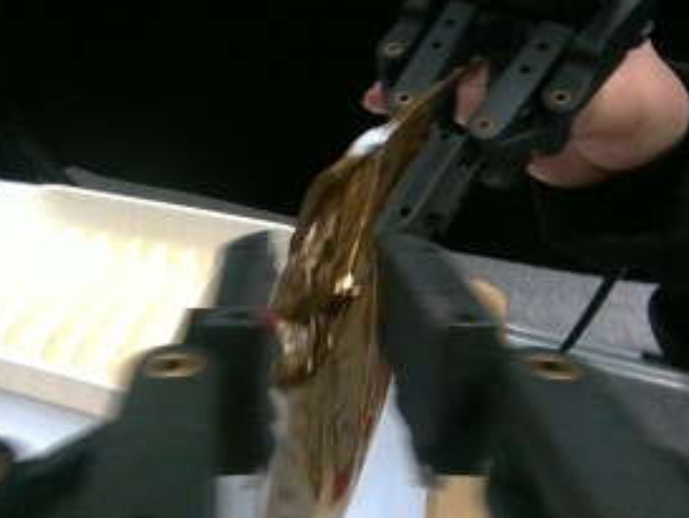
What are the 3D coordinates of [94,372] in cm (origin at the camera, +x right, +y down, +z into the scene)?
(-15.3, 6.9, 31.6)

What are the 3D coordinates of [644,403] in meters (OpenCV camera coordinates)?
(0.663, 0.322, 1.307)

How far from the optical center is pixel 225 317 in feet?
0.267

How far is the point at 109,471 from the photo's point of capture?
53mm

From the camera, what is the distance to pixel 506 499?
0.238ft

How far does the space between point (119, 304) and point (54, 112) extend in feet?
3.822

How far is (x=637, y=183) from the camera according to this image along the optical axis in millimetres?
267

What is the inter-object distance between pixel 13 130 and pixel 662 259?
4.782ft

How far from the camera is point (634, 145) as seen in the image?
23.6cm

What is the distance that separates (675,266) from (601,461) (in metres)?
0.274

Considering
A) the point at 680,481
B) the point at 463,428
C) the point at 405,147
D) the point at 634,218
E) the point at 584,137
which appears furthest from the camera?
the point at 634,218

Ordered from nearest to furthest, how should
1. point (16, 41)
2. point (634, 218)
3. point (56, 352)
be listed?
point (634, 218)
point (56, 352)
point (16, 41)

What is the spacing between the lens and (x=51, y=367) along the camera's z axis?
1.031ft

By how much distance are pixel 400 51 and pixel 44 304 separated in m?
0.294

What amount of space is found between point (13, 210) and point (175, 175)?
932mm

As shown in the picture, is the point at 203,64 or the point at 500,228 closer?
the point at 203,64

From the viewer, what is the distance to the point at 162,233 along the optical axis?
40.8 cm

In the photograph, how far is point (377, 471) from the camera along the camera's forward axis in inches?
13.66

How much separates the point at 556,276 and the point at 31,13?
151.3 centimetres

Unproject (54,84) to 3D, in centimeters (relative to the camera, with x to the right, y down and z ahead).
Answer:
(-70.2, -42.3, 124.2)

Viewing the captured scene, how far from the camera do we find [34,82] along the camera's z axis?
1258mm

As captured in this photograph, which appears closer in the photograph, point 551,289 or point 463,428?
point 463,428

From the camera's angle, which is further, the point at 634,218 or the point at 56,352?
the point at 56,352
